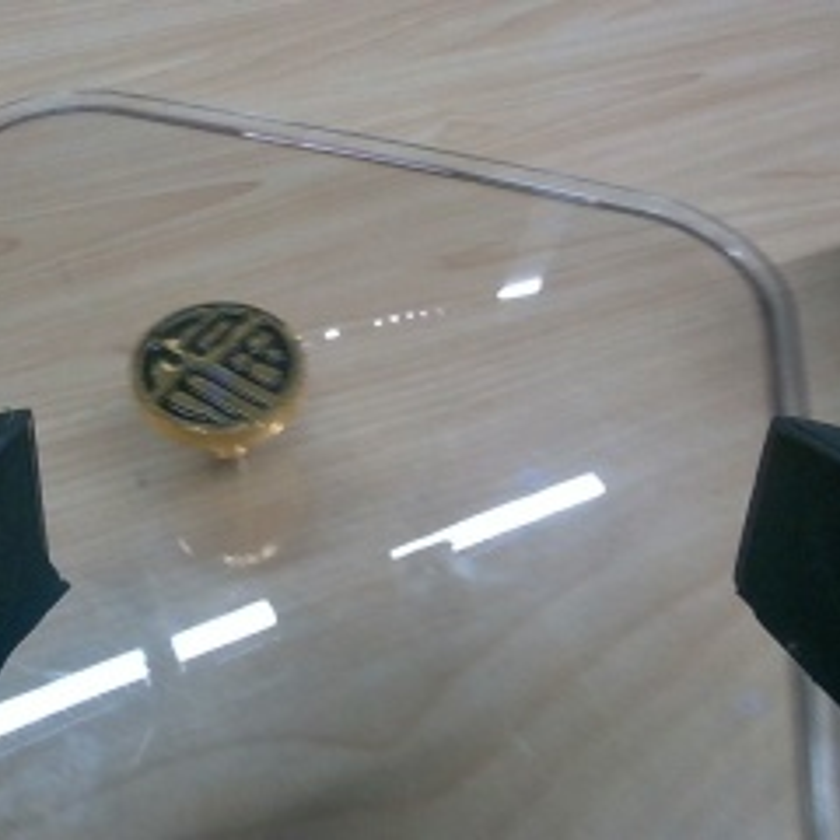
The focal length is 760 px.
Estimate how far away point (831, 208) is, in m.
0.233
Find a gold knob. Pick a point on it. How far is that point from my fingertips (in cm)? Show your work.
Where the fingertips would meet: at (386, 471), depth ~ 11.4 cm
Gold knob: at (215, 362), depth ~ 14.4 cm
Forward = object depth - fingertip depth = 14.4 - 11.4 = 3.0 cm
Right of the fingertips ~ -3.0 cm
Down from the fingertips ~ -1.9 cm
Straight-line distance = sqrt(forward**2 + right**2 + down**2) = sqrt(3.0**2 + (-3.0)**2 + (-1.9)**2) = 4.6 cm
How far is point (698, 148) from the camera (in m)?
0.250
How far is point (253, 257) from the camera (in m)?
0.213
